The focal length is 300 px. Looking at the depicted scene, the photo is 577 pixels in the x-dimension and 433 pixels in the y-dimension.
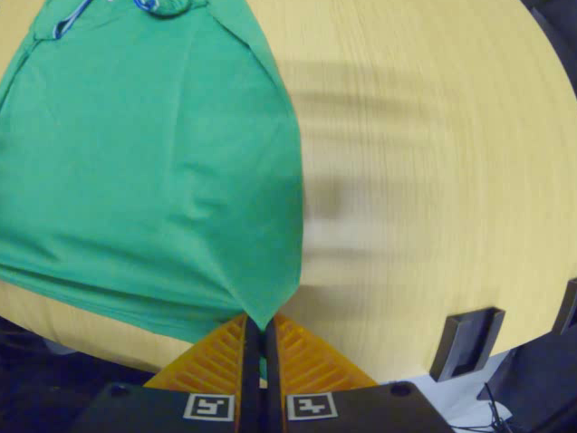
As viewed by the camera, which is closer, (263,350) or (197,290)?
(263,350)

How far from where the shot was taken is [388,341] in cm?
20.4

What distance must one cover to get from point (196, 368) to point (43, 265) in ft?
0.677

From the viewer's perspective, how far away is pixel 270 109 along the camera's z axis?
0.195 metres

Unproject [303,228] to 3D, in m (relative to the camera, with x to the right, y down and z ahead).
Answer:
(0.011, 0.010, 0.199)

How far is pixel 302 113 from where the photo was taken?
19.7 cm

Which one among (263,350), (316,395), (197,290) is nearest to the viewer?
(316,395)

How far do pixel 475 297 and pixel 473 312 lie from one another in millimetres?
14

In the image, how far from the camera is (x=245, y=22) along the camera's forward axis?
19.4 centimetres

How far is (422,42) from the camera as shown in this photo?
0.195 meters

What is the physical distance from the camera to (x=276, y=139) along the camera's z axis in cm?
19.6

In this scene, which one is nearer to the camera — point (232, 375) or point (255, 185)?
point (232, 375)

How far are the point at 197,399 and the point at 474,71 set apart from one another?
315mm

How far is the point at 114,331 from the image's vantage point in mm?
203

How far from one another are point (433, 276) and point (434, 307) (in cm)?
3.0

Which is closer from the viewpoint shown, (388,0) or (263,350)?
(263,350)

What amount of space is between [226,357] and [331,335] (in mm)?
120

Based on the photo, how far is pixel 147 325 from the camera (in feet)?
0.645

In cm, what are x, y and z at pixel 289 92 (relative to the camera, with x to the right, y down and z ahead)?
(0.2, -10.3, 19.7)

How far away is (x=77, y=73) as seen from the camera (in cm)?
19.2

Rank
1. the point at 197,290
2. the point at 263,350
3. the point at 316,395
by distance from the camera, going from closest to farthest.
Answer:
the point at 316,395 → the point at 263,350 → the point at 197,290

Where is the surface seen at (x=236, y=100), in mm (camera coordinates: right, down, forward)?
(-36, -96, 194)

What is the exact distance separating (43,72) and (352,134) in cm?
32.4
